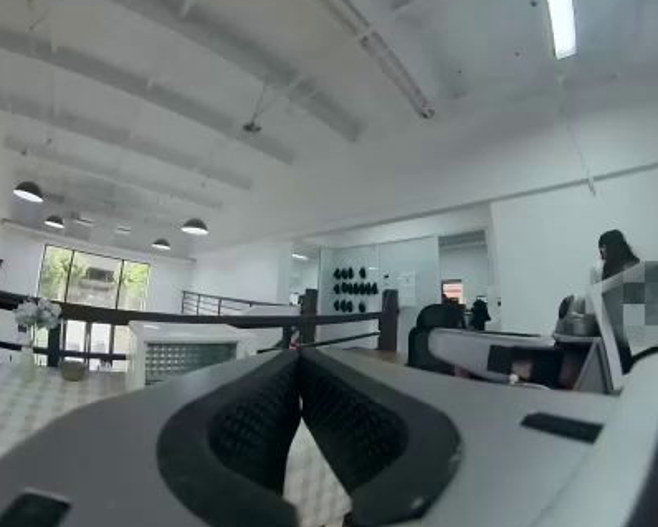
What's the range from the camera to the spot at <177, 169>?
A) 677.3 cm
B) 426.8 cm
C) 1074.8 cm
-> B)
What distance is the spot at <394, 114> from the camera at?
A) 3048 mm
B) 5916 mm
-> A)
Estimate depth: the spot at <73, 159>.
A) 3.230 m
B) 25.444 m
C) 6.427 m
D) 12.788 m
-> A)
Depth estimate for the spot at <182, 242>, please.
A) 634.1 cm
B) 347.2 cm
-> A)
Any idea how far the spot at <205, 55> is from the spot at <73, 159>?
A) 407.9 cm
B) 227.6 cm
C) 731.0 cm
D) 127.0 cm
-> A)
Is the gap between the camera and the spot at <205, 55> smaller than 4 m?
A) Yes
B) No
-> A)
